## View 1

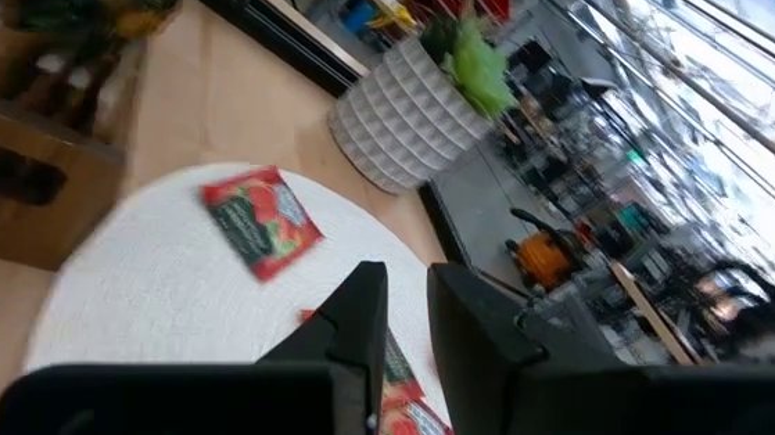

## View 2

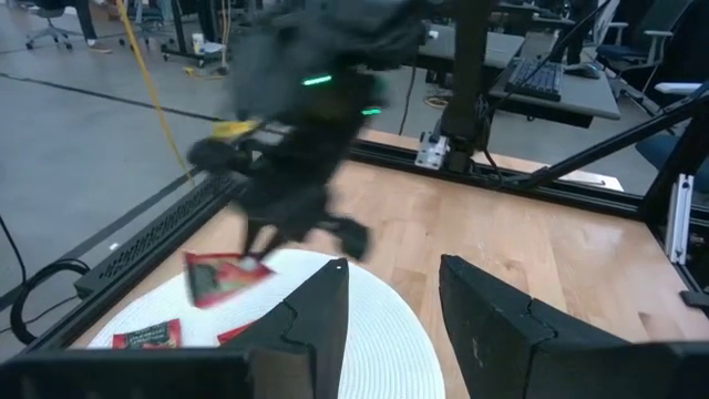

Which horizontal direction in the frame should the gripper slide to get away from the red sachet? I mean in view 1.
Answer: right
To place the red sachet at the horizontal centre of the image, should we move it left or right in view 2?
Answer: right
